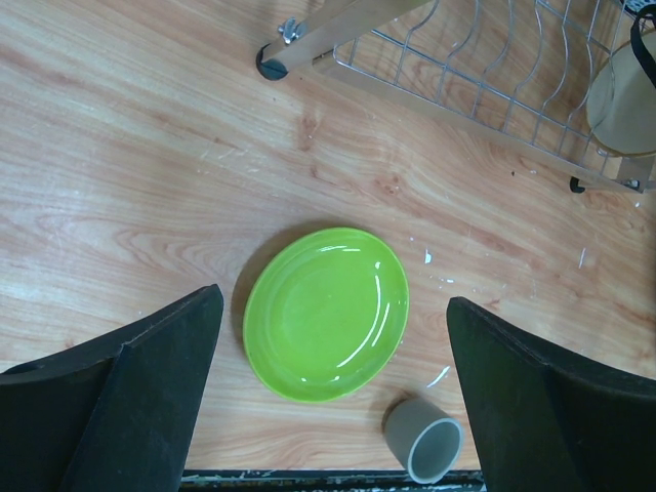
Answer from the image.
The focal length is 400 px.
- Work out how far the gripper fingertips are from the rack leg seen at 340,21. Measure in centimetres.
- 13.3 centimetres
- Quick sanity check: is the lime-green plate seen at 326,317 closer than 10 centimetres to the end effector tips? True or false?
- false
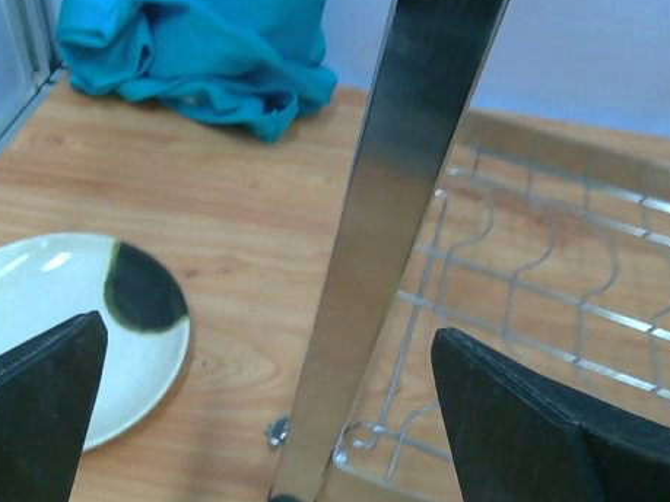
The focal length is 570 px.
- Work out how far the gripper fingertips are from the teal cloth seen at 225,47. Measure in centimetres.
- 34.1 centimetres
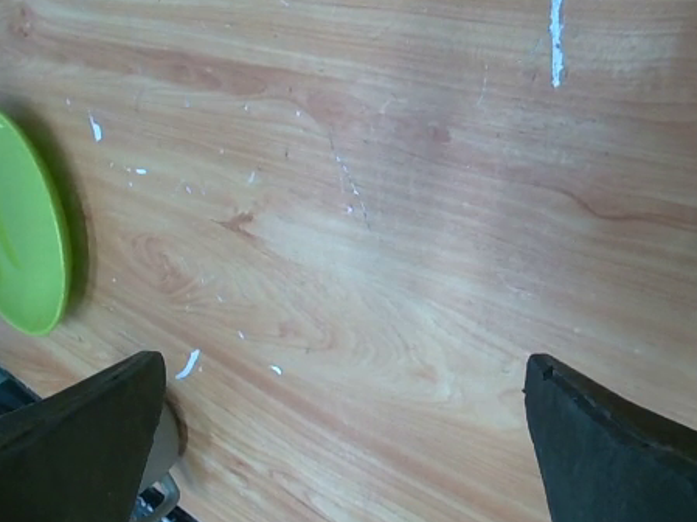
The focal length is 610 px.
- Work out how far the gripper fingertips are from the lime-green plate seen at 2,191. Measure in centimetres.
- 35.5 centimetres
